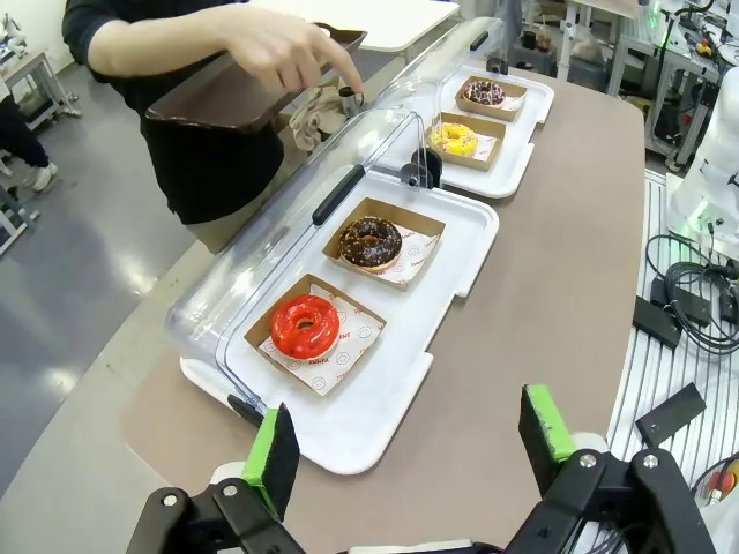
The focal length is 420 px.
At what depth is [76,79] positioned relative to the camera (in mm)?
3797

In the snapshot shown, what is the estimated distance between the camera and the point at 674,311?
0.659 m

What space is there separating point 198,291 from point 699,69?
7.821ft

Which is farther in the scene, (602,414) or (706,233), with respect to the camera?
(706,233)

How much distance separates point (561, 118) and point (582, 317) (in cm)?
52.7

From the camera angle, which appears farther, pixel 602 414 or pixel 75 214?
pixel 75 214

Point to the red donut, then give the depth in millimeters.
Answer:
[304, 326], 558 millimeters

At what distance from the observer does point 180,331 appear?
394 mm

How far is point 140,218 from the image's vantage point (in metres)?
2.100

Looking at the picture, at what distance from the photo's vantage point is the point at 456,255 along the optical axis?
0.616 m

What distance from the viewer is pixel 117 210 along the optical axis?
216.7 cm

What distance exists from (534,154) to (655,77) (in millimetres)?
2207

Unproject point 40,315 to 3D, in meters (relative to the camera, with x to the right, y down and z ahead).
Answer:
(-1.749, 0.176, 1.744)

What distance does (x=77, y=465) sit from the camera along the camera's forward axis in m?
1.255

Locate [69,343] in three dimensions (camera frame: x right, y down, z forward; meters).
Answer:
(-1.427, 0.290, 1.628)

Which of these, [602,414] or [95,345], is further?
[95,345]

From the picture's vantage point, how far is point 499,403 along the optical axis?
1.589 feet

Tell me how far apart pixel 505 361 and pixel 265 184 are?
2.277 ft
